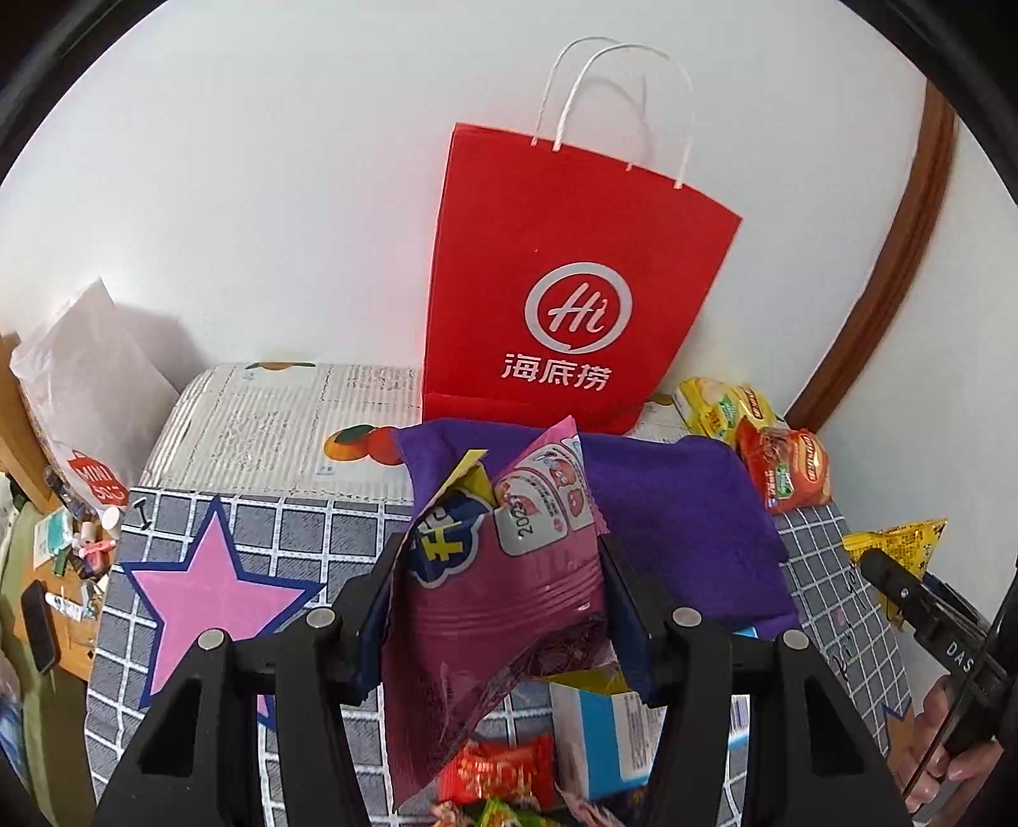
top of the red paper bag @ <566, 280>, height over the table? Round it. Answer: ~26 cm
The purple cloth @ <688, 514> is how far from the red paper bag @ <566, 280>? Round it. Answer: ~26 cm
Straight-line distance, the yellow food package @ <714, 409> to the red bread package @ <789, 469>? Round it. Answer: ~12 cm
